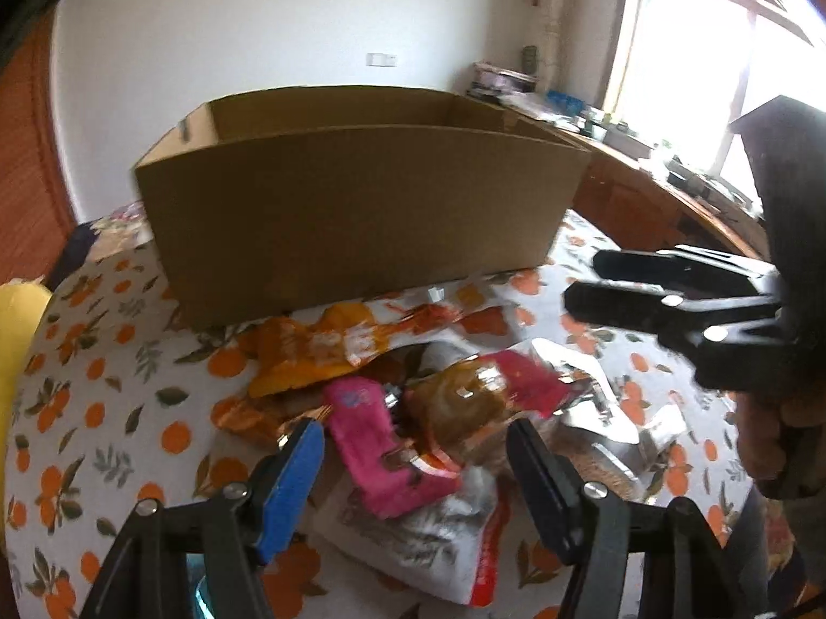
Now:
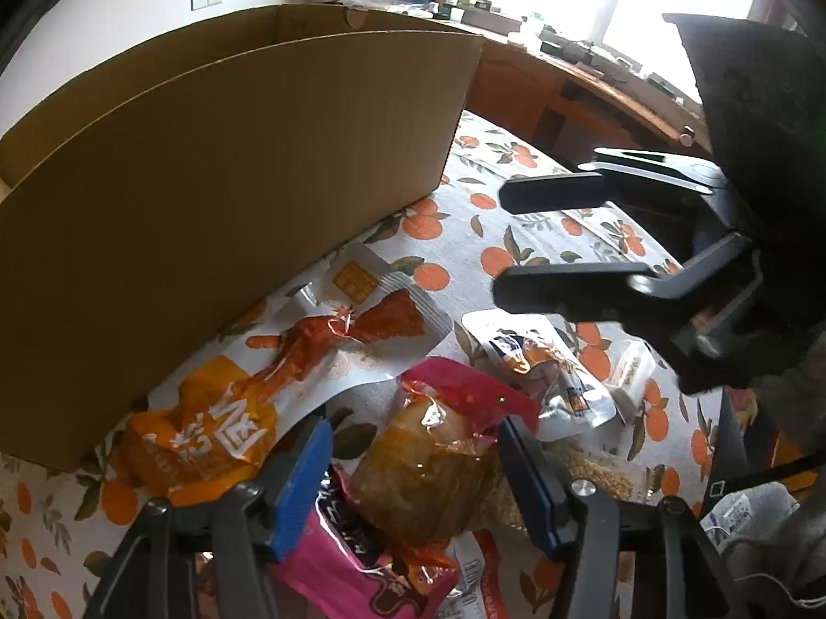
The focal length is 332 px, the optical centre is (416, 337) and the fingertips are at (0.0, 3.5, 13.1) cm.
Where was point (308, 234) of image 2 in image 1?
[442, 259]
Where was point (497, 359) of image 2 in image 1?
[549, 368]
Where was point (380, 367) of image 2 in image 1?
[472, 347]
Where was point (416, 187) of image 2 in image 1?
[525, 256]
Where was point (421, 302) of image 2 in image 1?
[510, 320]
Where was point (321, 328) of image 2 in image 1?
[440, 310]
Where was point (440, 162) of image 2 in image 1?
[546, 242]
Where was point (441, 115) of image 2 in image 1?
[550, 208]
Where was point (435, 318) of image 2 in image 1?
[516, 332]
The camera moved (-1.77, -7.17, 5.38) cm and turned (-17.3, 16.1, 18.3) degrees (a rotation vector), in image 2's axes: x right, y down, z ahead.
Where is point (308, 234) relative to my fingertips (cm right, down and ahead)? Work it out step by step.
In image 1: (442, 259)
Lens distortion: small
Without the rotation = (442, 259) rotated by (17.3, -16.1, -18.3) degrees = (297, 149)
Shift in y = 149 - 234 = -85 px
Pixels from centre = 149 - 337 = -188 px
Depth = (focal length · move down - pixels from centre · move ahead) / shift = (332 · (-7.17) - (-188) · 5.38) / (-85) = (-2380.44 - (-1011.44)) / (-85) = -1369 / (-85) = 16.1 cm
Right of the camera ≈ -5.7 cm
Down from the camera ≈ -5.4 cm
From the fingertips = (right, down, depth) - fingertips = (-5.7, -5.4, 16.1) - (0.0, 3.5, 13.1) = (-5.7, -8.9, 3.0) cm
Would closing now pinch that exact spot? no
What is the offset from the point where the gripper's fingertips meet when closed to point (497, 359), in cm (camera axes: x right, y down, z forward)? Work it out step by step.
In image 1: (549, 368)
Lens distortion: small
Without the rotation = (549, 368) rotated by (17.3, -16.1, -18.3) degrees = (440, 241)
Shift in y = 241 - 359 = -118 px
Pixels from centre = 241 - 337 = -96 px
Depth = (focal length · move down - pixels from centre · move ahead) / shift = (332 · (-7.17) - (-96) · 5.38) / (-118) = (-2380.44 - (-516.48)) / (-118) = -1863.96 / (-118) = 15.8 cm
Right of the camera = (x - centre x) · depth / focal length = (497 - 416) · 15.8 / 332 = 3.9 cm
Down from the camera = (y - centre y) · depth / focal length = (359 - 337) · 15.8 / 332 = 1.0 cm
From the fingertips = (right, down, depth) - fingertips = (3.9, 1.0, 15.8) - (0.0, 3.5, 13.1) = (3.9, -2.5, 2.7) cm
Would closing now pinch that exact spot? no
